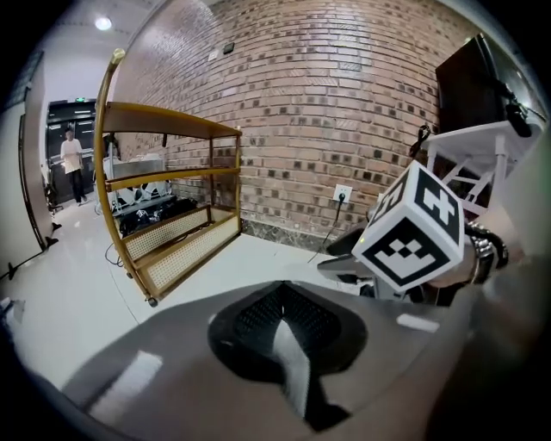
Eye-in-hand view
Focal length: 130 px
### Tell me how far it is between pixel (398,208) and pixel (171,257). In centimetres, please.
62 cm.

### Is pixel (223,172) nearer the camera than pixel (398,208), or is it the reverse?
Pixel (398,208).

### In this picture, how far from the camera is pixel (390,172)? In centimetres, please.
53 cm.

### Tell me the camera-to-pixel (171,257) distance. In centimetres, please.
41 cm.

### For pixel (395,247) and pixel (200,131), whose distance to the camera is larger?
Pixel (200,131).

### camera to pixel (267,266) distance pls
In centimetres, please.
65 cm.

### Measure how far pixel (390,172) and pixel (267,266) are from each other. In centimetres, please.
81 cm.

